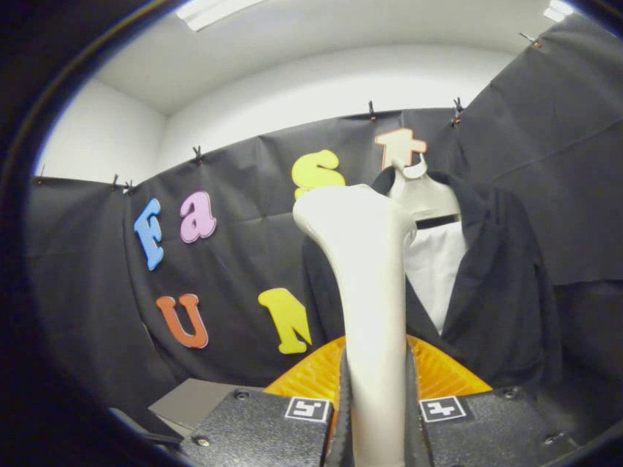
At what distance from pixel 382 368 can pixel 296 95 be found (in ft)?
3.915

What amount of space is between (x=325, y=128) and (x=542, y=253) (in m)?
0.885

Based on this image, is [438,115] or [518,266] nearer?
[518,266]

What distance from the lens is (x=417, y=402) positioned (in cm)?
5.7

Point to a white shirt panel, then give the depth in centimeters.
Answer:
[435,268], 29.4 centimeters

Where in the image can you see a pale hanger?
[421, 195]

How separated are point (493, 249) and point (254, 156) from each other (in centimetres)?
87.7

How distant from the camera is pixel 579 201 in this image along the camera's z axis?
248mm

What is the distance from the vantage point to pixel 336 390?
7.6cm

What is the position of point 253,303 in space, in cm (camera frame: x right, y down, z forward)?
(-22.9, 28.5, 82.6)

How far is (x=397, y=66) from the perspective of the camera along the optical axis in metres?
0.878

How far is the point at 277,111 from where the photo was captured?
94.1cm

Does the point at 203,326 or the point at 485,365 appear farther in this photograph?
the point at 203,326

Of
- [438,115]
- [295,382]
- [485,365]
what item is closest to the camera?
[295,382]

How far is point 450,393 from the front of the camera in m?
0.058

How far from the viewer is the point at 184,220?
917 millimetres

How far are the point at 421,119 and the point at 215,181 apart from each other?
34.90 inches

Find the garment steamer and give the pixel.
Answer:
[366,298]

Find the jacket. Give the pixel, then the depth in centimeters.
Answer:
(499, 283), 25.5 centimeters

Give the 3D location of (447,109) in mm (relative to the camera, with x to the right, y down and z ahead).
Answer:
(531, -634, 763)

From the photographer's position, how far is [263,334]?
2.657ft
